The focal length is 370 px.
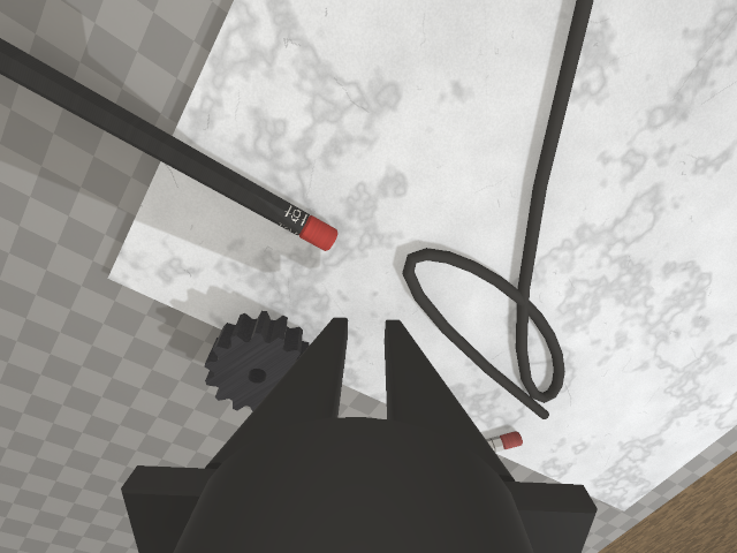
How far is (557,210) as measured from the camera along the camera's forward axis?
162 mm

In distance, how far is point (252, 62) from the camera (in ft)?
0.42

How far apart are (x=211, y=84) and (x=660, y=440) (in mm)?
315

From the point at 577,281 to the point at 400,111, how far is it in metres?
0.12

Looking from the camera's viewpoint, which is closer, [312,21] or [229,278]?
[312,21]

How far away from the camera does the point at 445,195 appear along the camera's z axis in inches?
6.07

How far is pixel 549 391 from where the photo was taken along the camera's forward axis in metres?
0.20

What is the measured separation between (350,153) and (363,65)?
0.099 ft

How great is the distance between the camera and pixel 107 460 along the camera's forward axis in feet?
0.65

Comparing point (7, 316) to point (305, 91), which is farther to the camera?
point (7, 316)

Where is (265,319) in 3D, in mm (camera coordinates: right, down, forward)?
(-45, 19, 162)

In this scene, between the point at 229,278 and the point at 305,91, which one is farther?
the point at 229,278

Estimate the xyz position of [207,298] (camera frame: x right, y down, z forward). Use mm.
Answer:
(-70, 10, 163)

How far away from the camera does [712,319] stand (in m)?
0.20

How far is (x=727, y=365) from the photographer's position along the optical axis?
8.44 inches

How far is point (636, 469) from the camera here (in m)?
0.25

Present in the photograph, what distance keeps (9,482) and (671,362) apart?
1.207 feet
